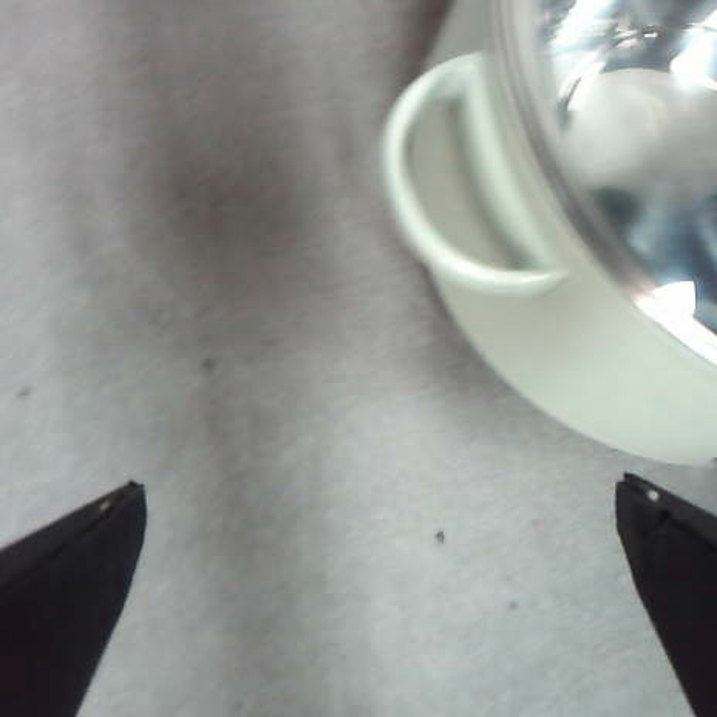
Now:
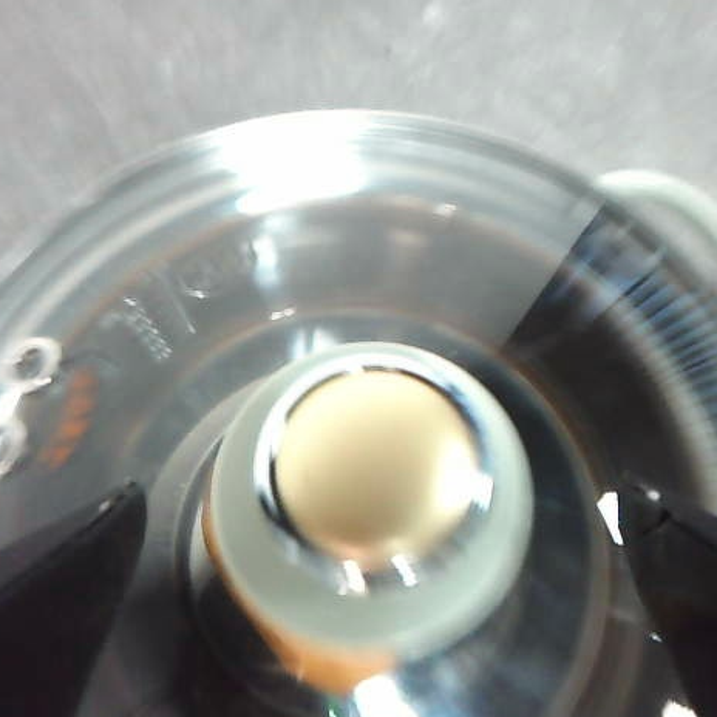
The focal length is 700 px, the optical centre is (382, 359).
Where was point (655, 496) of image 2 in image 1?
on the gripper
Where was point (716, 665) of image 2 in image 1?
on the gripper
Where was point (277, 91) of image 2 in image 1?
out of view
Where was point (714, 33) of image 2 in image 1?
out of view
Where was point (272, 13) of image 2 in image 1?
out of view
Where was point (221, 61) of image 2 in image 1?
out of view
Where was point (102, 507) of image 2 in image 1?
on the gripper
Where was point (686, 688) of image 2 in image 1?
on the gripper
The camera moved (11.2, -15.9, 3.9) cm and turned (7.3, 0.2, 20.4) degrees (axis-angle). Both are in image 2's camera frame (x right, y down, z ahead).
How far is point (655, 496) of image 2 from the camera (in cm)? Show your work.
In image 1: it moves with the camera, so can't triangulate
Estimated depth ~ 11.8 cm
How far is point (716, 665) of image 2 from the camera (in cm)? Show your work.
In image 1: it moves with the camera, so can't triangulate
Estimated depth ~ 10.2 cm
